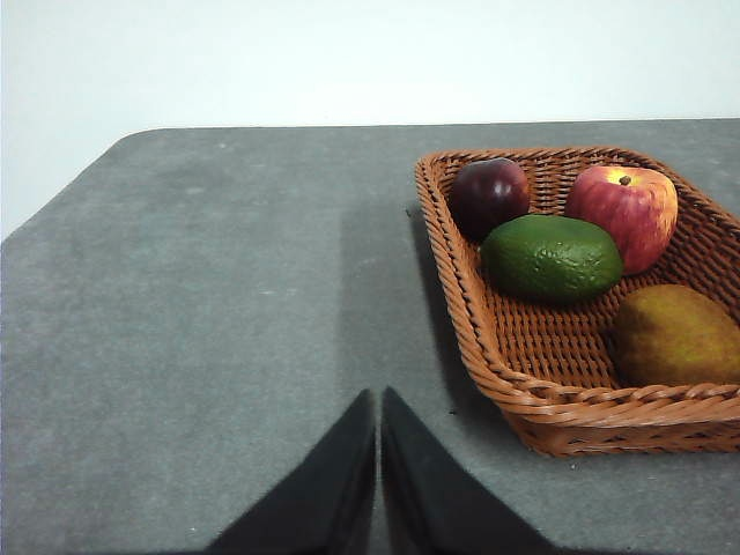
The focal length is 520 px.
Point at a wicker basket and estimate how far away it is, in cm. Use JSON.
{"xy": [538, 359], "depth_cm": 29.7}
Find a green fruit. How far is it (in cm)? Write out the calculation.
Position in the image: (550, 259)
Edges: (481, 249), (621, 268)
Apparent size = sqrt((621 - 481)^2 + (268 - 249)^2) = 141 px
Actual size: about 8.5 cm
Distance from the camera = focal length * actual size / apparent size = 520 * 8.5 / 141 = 31.3 cm
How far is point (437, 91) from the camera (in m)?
0.677
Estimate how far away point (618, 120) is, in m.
0.714
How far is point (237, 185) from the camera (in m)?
0.525
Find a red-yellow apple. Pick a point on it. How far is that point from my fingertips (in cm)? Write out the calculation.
Where the fingertips would meet: pixel (382, 404), depth: about 12.3 cm
Red-yellow apple: pixel (630, 201), depth: about 33.2 cm
Forward = object depth - fingertip depth = 33.2 - 12.3 = 20.9 cm
Right of the fingertips: about 15.8 cm
Down from the fingertips: about -7.8 cm
Straight-line distance = sqrt(forward^2 + right^2 + down^2) = sqrt(20.9^2 + 15.8^2 + (-7.8)^2) = 27.3 cm
